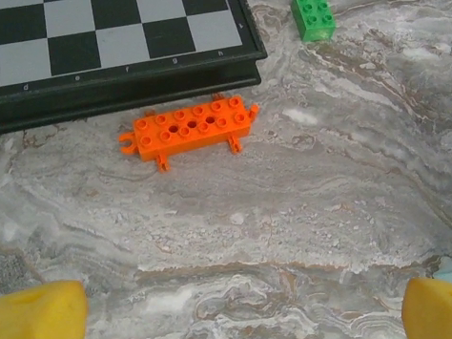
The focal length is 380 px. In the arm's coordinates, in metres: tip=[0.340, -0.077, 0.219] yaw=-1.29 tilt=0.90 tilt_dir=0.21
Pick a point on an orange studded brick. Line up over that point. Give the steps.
Orange studded brick: pixel (191, 127)
Spot straight below the gripper: (219, 328)
Offset right in the picture: about -0.029 m
Offset up in the picture: about 0.157 m
Picture right, in the arm's axes = (cos(yaw), sin(yaw)) = (cos(-1.29), sin(-1.29)) = (0.277, -0.961)
Picture up, in the arm's axes = (-sin(yaw), cos(yaw)) = (0.961, 0.277)
Move = offset right * picture right + offset up * picture up = -0.029 * (0.277, -0.961) + 0.157 * (0.961, 0.277) = (0.143, 0.071) m
Goal = tip + move = (0.340, -0.077) + (0.143, 0.071) = (0.483, -0.006) m
Length of the move = sqrt(0.143^2 + 0.071^2) = 0.160 m
Lined up before the move (within 0.02 m)? 0.160 >= 0.02, so no
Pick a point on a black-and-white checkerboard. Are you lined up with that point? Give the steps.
Black-and-white checkerboard: pixel (71, 17)
Spot straight below the gripper: (219, 328)
Offset right in the picture: about -0.137 m
Offset up in the picture: about 0.244 m
Picture right, in the arm's axes = (cos(yaw), sin(yaw)) = (cos(-1.29), sin(-1.29)) = (0.277, -0.961)
Picture up, in the arm's axes = (-sin(yaw), cos(yaw)) = (0.961, 0.277)
Move = offset right * picture right + offset up * picture up = -0.137 * (0.277, -0.961) + 0.244 * (0.961, 0.277) = (0.197, 0.199) m
Goal = tip + move = (0.340, -0.077) + (0.197, 0.199) = (0.537, 0.122) m
Length of the move = sqrt(0.197^2 + 0.199^2) = 0.280 m
Lined up (within 0.02 m)? 0.280 >= 0.02, so no
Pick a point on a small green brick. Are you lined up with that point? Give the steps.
Small green brick: pixel (313, 14)
Spot straight below the gripper: (219, 328)
Offset right in the picture: about 0.087 m
Offset up in the picture: about 0.287 m
Picture right, in the arm's axes = (cos(yaw), sin(yaw)) = (cos(-1.29), sin(-1.29)) = (0.277, -0.961)
Picture up, in the arm's axes = (-sin(yaw), cos(yaw)) = (0.961, 0.277)
Move = offset right * picture right + offset up * picture up = 0.087 * (0.277, -0.961) + 0.287 * (0.961, 0.277) = (0.300, -0.004) m
Goal = tip + move = (0.340, -0.077) + (0.300, -0.004) = (0.640, -0.081) m
Length of the move = sqrt(0.300^2 + (-0.004)^2) = 0.300 m
Lined up (within 0.02 m)? 0.300 >= 0.02, so no
